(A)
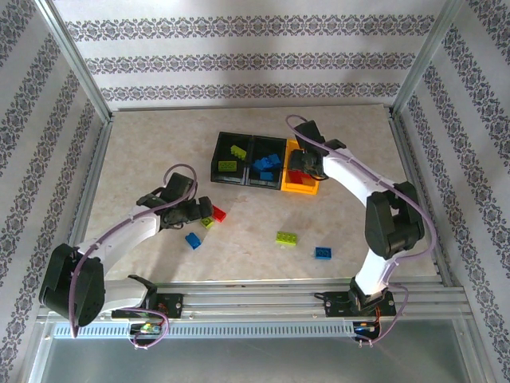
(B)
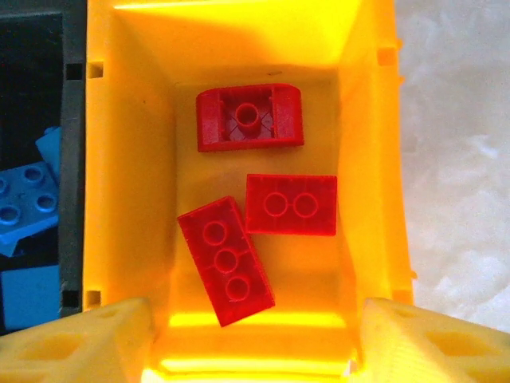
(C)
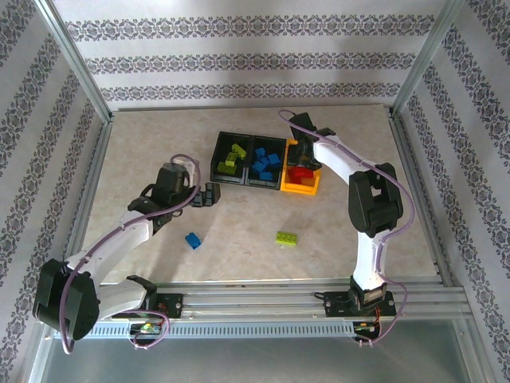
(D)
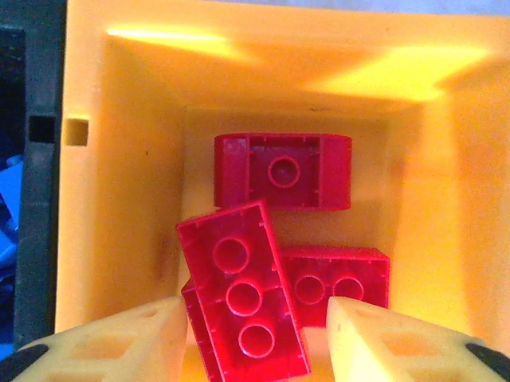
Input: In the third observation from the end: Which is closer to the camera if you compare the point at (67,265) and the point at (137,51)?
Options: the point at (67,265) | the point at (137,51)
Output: the point at (67,265)
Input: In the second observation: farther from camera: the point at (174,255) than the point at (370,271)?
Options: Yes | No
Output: Yes
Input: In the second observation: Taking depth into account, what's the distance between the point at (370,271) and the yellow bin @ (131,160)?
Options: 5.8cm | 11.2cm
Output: 11.2cm
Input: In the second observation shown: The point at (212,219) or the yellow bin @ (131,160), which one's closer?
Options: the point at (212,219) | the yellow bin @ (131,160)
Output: the yellow bin @ (131,160)
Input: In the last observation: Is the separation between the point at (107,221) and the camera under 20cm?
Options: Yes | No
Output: Yes
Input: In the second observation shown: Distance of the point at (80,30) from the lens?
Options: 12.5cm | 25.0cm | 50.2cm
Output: 12.5cm
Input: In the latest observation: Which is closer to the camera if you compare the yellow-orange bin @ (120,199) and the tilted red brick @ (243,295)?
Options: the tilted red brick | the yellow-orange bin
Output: the yellow-orange bin
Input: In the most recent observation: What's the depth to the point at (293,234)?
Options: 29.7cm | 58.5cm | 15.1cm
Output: 15.1cm
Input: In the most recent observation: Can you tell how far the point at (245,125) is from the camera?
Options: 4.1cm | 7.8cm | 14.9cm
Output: 14.9cm
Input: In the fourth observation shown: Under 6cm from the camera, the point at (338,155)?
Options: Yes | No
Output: No
